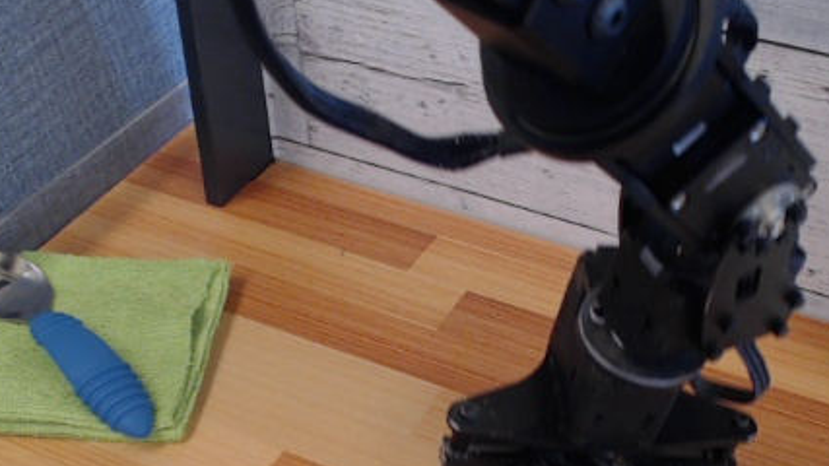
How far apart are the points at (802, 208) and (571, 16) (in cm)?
11.1
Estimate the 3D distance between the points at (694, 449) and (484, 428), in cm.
8.0
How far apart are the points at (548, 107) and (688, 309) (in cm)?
11.0
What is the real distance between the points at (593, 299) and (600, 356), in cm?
2.1
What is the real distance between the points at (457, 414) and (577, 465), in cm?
4.8
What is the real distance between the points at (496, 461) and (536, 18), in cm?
20.9
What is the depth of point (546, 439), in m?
0.371
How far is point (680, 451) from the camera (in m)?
0.402
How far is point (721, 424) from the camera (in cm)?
38.9
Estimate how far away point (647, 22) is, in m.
0.213
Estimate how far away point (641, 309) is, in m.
0.327
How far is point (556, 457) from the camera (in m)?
0.386
